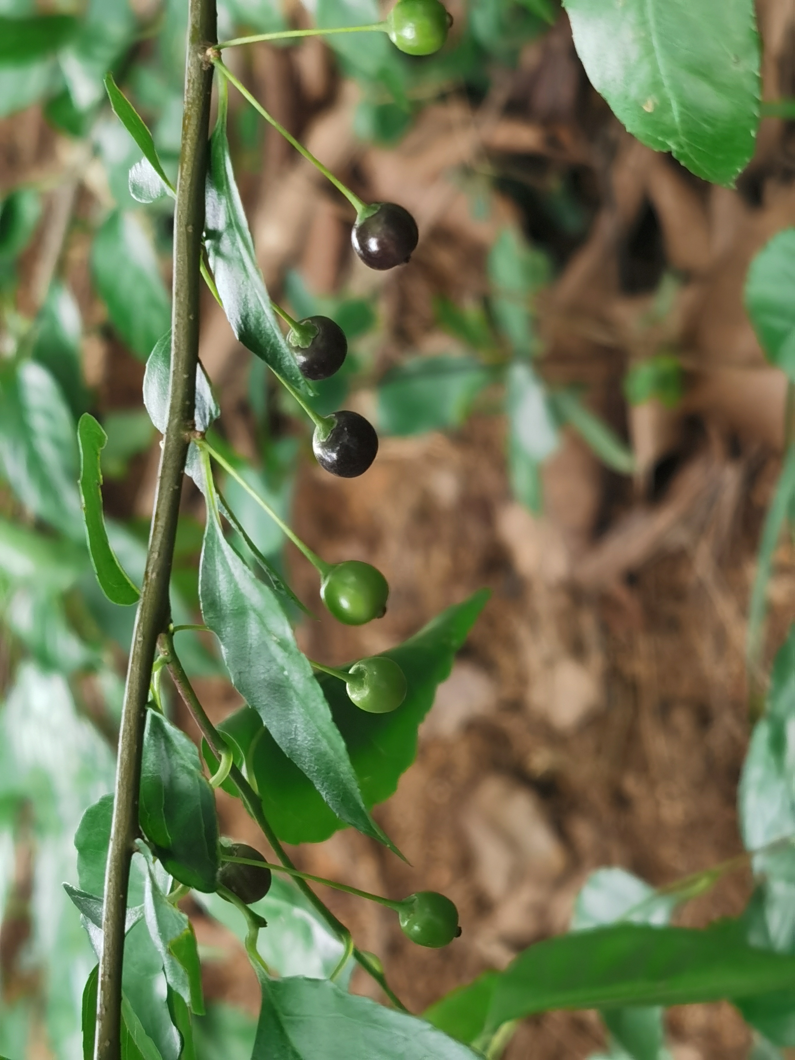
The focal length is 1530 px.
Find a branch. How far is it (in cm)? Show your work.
Position in the image: (259, 815)
Endpoints: (160, 640), (402, 1009)
Size in pixels = √((402 - 160)² + (1009 - 640)²) = 441 px
Actual size ≈ 5.2 cm
Distance = focal length × actual size / size in pixels = 1530 × 5.2 / 441 = 18.0 cm
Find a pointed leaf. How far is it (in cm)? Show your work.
Position in the image: (276, 675)
Endpoints: (209, 503), (381, 841)
Size in pixels = √((381 - 209)² + (841 - 503)²) = 379 px
Actual size ≈ 4.2 cm
Distance = focal length × actual size / size in pixels = 1530 × 4.2 / 379 = 17.0 cm
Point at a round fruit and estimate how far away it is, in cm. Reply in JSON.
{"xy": [385, 236], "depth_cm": 17.5}
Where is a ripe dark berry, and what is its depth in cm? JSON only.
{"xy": [347, 445], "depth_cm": 17.4}
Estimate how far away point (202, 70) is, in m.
0.168
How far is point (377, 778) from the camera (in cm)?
20.2
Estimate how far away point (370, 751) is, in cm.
20.2
